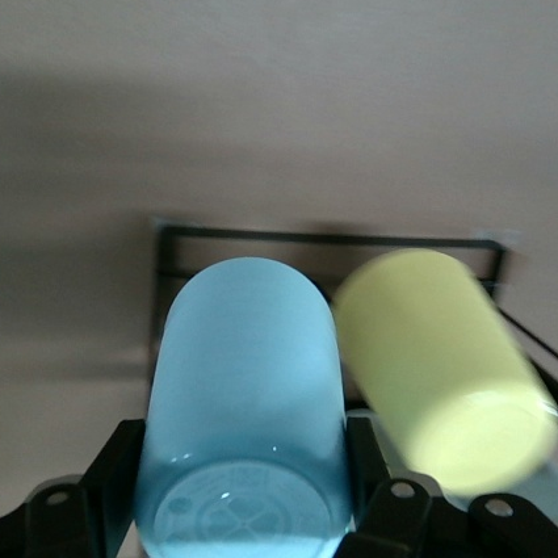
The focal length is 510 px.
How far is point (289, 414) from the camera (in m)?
0.132
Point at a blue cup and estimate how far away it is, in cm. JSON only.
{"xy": [243, 475], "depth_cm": 12.0}
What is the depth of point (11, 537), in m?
0.104
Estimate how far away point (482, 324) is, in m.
0.196
